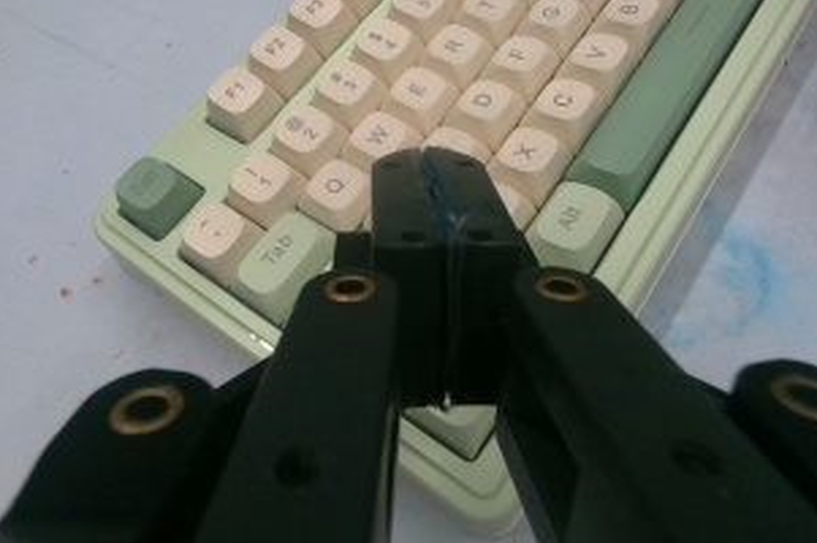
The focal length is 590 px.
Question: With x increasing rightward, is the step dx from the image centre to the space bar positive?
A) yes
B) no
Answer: A) yes

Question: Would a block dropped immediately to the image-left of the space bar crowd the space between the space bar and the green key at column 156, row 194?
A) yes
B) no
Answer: A) yes

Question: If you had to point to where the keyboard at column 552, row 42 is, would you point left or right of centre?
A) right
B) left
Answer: A) right

